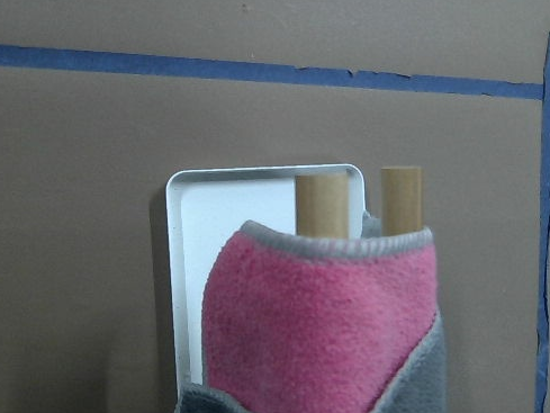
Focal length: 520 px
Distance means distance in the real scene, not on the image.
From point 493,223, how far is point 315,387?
21.4 cm

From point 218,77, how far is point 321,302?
16.1 cm

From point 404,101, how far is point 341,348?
19.1 cm

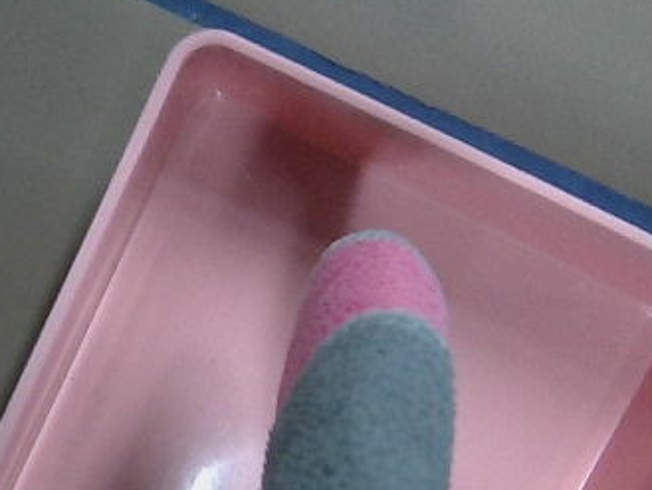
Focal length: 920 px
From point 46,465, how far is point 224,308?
9.8 cm

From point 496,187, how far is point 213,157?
11.7 cm

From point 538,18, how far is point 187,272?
17.5 cm

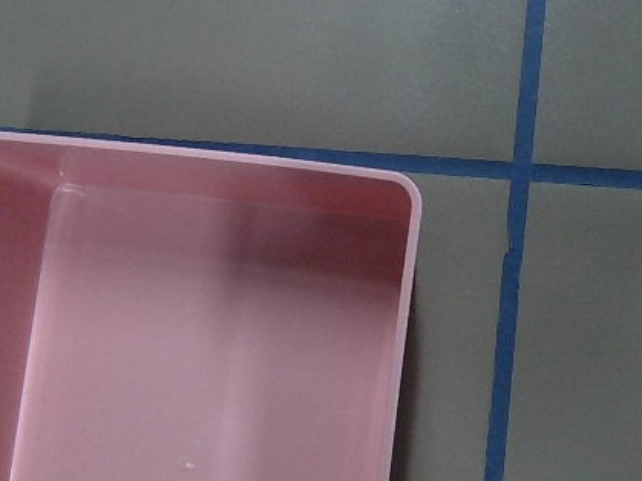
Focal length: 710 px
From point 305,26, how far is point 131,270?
17.9 cm

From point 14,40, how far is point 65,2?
4.1 cm

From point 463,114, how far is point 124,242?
21.4 cm

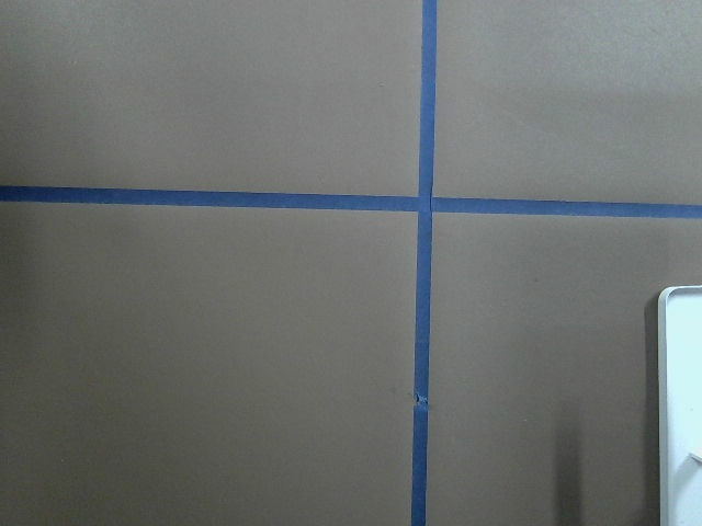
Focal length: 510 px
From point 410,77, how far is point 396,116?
2.8 cm

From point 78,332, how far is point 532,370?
30.5 cm

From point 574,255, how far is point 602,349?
6.8 cm

